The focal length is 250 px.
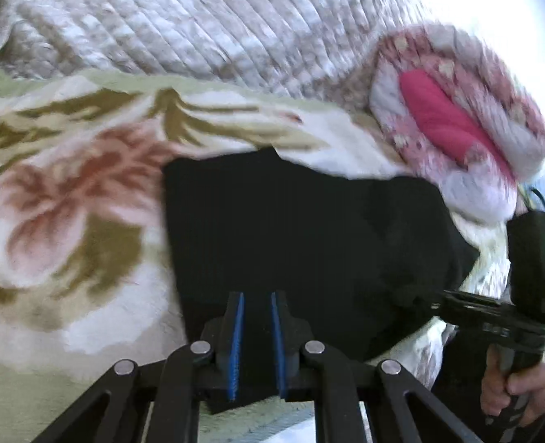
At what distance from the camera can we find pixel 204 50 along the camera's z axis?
1.204 ft

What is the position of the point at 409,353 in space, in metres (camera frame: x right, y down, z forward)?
(0.137, 0.126, 0.195)

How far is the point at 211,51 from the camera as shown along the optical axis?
1.227ft

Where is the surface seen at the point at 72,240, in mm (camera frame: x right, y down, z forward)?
(-145, 12, 140)

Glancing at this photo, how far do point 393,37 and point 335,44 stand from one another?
0.552 ft

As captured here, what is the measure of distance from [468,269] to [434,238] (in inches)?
3.19

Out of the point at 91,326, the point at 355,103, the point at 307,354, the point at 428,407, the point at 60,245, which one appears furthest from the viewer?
the point at 355,103

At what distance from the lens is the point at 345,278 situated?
19.8cm

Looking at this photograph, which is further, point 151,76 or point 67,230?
point 151,76

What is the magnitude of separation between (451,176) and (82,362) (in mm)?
601

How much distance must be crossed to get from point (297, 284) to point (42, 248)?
19.6 centimetres

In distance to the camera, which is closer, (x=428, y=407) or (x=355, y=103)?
(x=428, y=407)

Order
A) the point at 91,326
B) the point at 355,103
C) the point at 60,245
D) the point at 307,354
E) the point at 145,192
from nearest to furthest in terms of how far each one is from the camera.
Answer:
the point at 307,354 < the point at 91,326 < the point at 60,245 < the point at 145,192 < the point at 355,103

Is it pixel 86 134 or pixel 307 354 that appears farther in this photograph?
pixel 86 134

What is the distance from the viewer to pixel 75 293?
0.12 metres

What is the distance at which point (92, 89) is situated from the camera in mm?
247

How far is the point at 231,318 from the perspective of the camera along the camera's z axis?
0.09 meters

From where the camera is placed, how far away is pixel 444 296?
6.41 inches

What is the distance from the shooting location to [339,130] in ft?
1.42

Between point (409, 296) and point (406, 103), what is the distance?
0.52 metres

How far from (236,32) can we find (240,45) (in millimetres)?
28

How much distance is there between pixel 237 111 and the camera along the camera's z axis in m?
0.34

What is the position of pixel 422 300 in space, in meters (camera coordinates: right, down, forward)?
(0.127, 0.064, 0.176)
